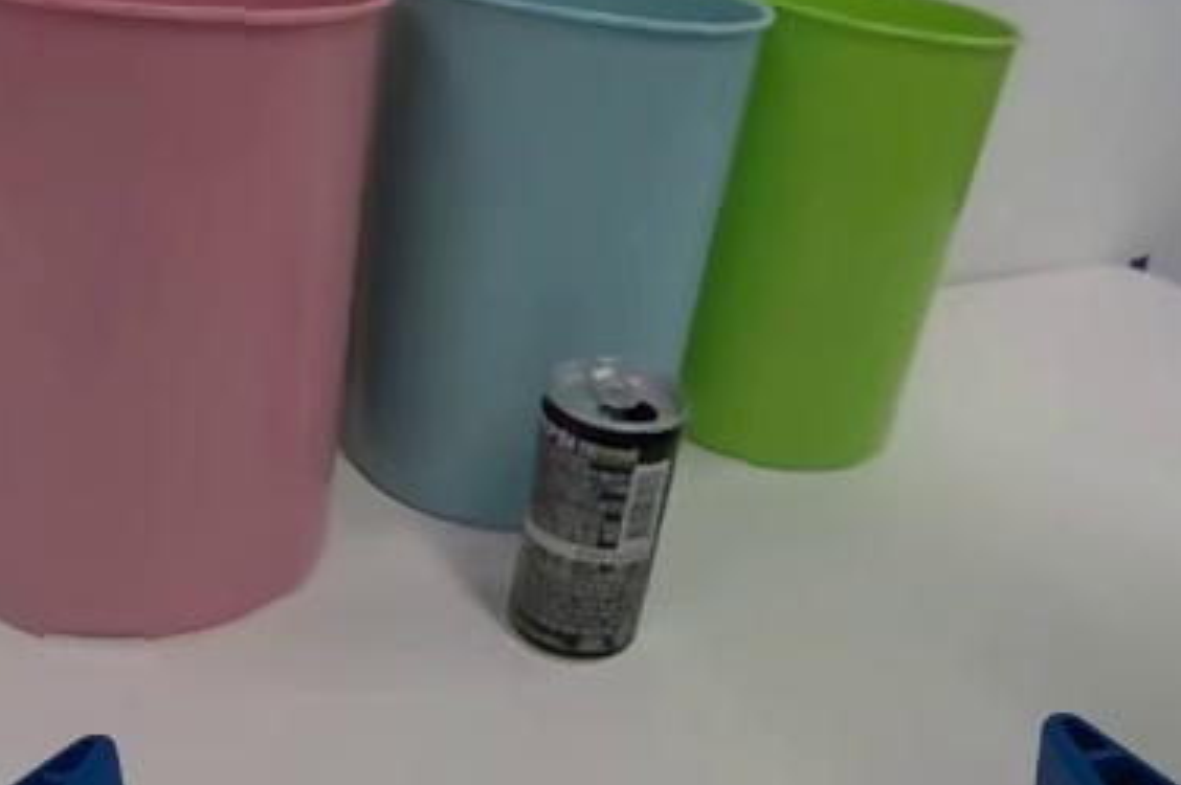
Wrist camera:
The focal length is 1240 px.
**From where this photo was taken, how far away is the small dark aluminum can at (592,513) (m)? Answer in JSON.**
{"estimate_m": 0.436}

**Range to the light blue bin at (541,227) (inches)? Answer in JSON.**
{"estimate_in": 18.7}

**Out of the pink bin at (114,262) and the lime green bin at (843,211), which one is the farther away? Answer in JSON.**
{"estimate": "lime green bin"}

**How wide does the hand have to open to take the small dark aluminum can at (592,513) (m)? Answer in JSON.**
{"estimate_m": 0.049}

